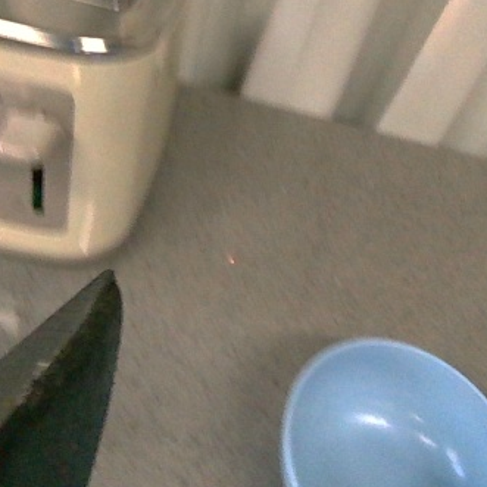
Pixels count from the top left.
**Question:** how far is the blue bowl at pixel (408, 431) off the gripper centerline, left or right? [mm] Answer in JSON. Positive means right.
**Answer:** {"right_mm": 75}

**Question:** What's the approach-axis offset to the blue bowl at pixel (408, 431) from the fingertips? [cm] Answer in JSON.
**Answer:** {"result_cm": 14.4}

